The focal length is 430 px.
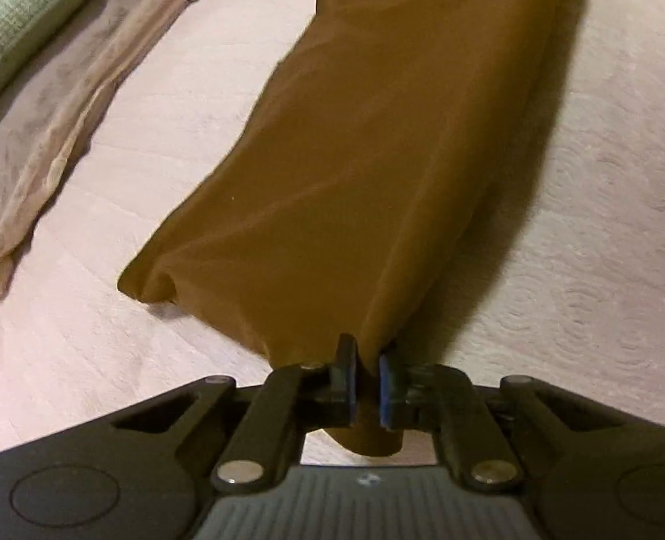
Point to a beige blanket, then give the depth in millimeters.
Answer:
(32, 137), 514 millimeters

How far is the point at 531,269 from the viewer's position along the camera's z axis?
194 mm

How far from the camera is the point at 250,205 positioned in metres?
0.275

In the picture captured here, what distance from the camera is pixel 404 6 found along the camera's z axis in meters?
0.275

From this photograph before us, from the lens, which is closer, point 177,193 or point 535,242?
point 535,242

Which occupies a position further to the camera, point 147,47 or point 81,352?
point 147,47

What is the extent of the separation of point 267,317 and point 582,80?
23.1cm

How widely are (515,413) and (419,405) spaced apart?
0.024 meters

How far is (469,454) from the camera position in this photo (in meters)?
0.067

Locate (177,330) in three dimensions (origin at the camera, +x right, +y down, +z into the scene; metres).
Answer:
(-0.113, 0.044, 0.302)

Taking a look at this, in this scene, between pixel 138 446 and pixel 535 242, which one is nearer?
pixel 138 446

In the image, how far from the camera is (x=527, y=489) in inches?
2.31

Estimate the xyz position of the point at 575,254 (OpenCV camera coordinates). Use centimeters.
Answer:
(11.5, -0.7, 18.4)

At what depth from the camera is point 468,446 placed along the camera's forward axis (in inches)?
2.76

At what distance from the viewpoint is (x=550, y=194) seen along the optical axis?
7.91 inches

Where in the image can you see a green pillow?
(3, 33)

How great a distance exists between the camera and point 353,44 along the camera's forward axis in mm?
283

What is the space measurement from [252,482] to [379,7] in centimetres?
32.1

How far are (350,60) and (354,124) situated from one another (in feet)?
0.197
